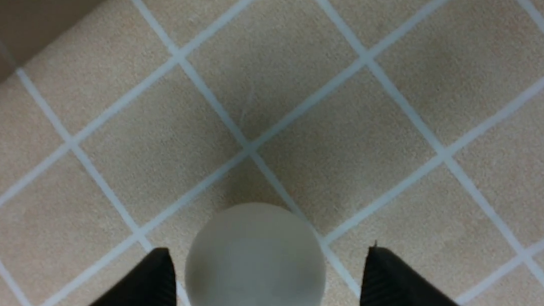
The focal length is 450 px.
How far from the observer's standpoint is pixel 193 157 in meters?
0.150

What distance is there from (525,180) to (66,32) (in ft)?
0.512

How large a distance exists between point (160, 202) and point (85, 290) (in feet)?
0.131

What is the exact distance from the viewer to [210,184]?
149 millimetres

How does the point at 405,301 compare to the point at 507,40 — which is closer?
the point at 405,301

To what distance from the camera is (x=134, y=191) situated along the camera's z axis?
15.1 centimetres

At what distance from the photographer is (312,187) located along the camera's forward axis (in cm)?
14.7

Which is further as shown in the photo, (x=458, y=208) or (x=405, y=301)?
(x=458, y=208)

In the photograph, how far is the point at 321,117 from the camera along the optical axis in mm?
147

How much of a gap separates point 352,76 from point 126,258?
9.6cm

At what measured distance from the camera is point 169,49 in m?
0.152

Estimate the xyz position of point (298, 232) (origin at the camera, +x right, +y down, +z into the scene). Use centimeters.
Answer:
(0.7, 2.1, 11.9)

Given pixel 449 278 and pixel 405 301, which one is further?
pixel 449 278

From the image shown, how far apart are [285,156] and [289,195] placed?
0.013 m

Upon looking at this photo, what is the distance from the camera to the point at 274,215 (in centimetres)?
12.1

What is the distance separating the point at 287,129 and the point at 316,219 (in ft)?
0.101

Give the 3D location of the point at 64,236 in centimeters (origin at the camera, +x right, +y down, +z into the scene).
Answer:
(-7.1, 2.8, 15.2)

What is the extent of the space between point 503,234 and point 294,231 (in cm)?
7.0

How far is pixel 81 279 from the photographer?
15.1 centimetres

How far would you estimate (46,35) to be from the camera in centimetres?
15.2

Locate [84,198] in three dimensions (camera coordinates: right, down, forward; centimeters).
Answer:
(-6.4, 1.6, 15.2)
